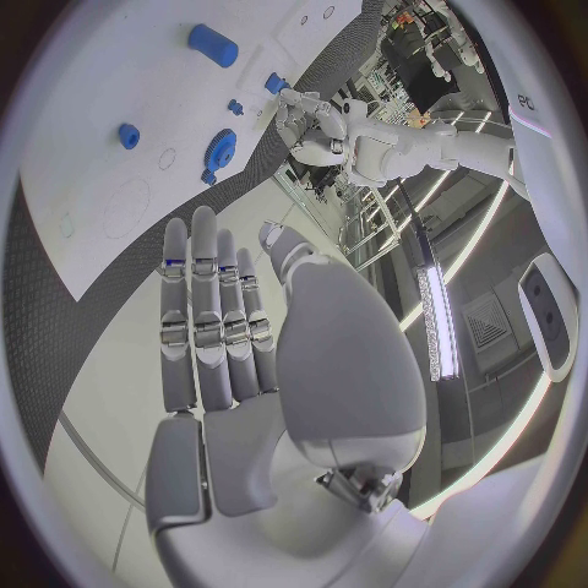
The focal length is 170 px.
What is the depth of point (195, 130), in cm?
14.5
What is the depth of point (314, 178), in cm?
205.6
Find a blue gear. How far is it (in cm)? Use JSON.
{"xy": [219, 153], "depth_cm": 20.8}
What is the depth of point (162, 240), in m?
0.246
